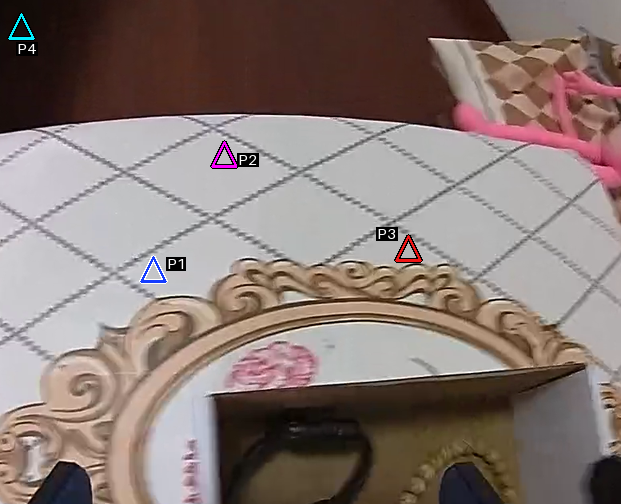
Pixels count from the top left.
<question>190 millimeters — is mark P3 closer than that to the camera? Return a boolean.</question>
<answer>False</answer>
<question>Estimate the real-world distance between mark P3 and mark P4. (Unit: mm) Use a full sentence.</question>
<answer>The distance of mark P3 from mark P4 is about 1128 millimeters.</answer>
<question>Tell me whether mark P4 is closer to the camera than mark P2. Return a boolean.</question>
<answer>False</answer>
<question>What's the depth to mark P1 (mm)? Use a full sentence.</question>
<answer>From the lens, mark P1 is about 257 millimeters away.</answer>
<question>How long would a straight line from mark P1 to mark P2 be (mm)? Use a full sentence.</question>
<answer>Measured point to point, mark P1 and mark P2 are 89 millimeters apart.</answer>
